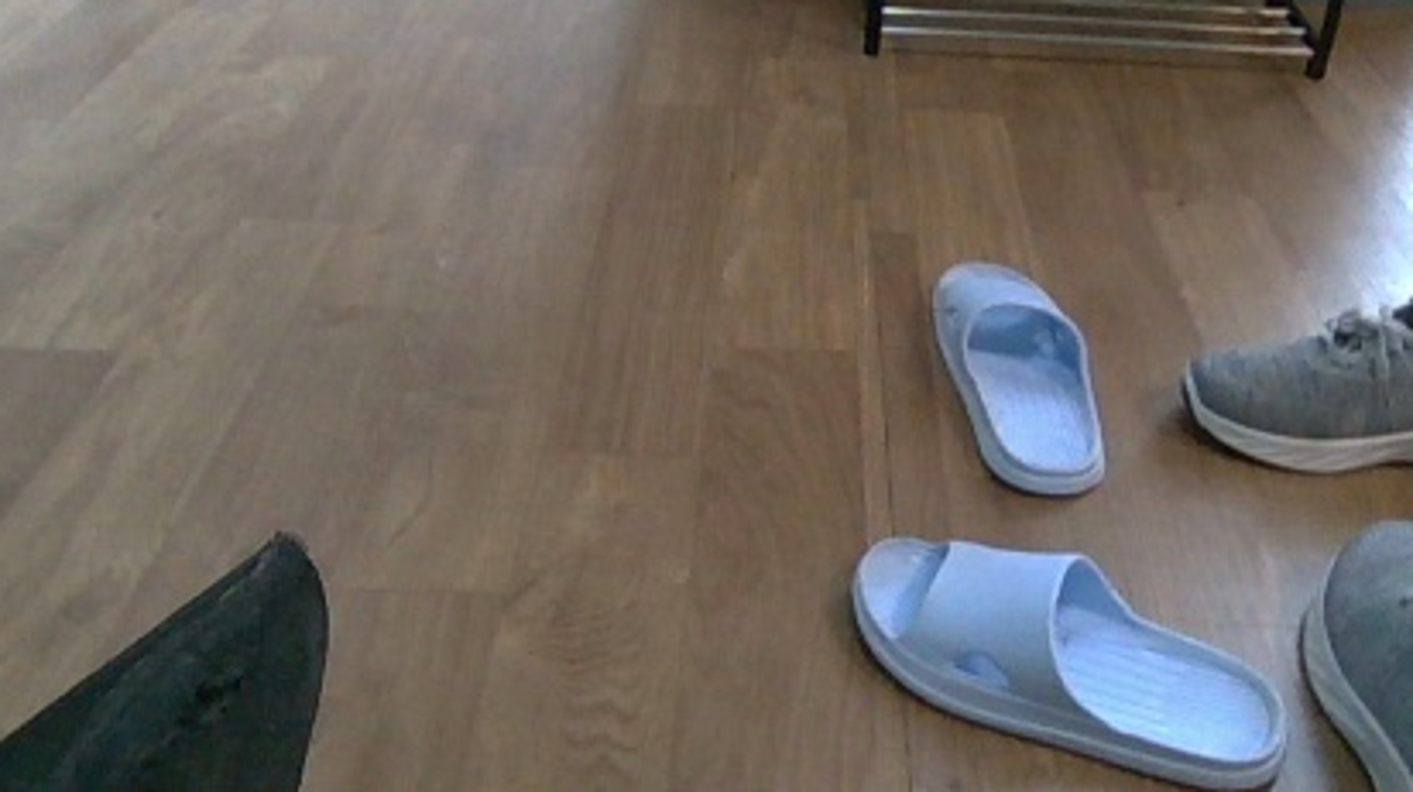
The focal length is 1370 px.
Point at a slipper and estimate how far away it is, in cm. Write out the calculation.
Pixel: (1010, 639)
Edge pixels: (856, 587), (1283, 716)
Apparent span = √((1283 − 856)² + (716 − 587)²) = 446 px
Real span ≈ 23.1 cm
Distance = focal length × real span ÷ apparent span = 1370 × 23.1 ÷ 446 = 71.0 cm
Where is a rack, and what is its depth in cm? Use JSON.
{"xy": [910, 5], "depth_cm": 159.6}
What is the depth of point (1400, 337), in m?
0.88
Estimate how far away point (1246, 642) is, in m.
0.77
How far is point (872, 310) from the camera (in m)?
1.04
